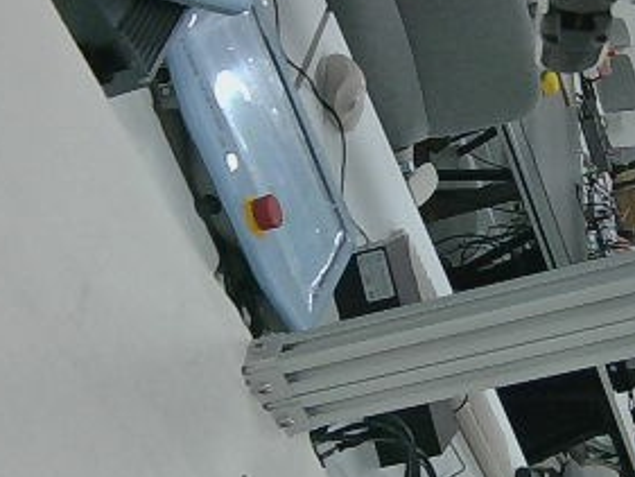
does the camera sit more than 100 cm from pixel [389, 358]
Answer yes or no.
No
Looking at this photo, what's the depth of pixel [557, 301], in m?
0.676 m
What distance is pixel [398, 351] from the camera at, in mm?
718 mm
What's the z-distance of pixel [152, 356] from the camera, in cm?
64.1 cm
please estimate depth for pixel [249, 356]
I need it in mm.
772 mm
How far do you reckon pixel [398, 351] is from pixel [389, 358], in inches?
0.3 in
